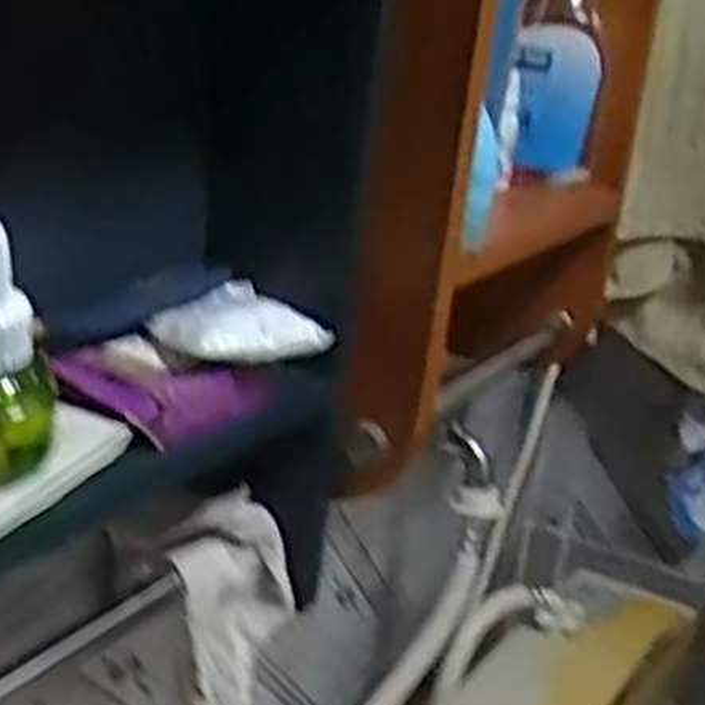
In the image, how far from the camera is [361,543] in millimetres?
868

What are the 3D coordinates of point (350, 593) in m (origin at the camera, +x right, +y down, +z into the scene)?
(-0.002, 0.187, 0.872)

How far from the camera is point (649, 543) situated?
1.226m

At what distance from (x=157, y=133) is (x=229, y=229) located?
65 mm

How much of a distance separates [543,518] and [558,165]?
2.096ft

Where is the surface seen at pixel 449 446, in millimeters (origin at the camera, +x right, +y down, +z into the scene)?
(72, 70, 843)

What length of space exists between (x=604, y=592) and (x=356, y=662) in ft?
1.020

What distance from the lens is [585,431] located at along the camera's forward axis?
119.0 centimetres

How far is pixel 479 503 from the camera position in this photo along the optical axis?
829 mm

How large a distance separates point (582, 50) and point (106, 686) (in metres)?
0.462

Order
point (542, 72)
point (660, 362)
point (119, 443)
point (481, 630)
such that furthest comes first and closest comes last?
point (660, 362) > point (481, 630) > point (542, 72) > point (119, 443)

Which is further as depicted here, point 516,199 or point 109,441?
point 516,199

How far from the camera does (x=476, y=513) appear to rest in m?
0.832

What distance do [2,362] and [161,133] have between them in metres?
0.240

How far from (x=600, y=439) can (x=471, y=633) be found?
31.5cm

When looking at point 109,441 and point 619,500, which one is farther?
point 619,500

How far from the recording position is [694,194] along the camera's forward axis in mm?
1002

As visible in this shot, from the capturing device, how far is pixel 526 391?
1.088 metres

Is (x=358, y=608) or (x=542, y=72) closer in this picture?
(x=542, y=72)

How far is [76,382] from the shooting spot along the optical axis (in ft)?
1.430

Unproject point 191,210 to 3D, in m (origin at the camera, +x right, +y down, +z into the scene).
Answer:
(-0.083, -0.073, 0.567)

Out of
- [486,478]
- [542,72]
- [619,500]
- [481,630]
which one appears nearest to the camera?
[542,72]

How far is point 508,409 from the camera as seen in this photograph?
1122 mm
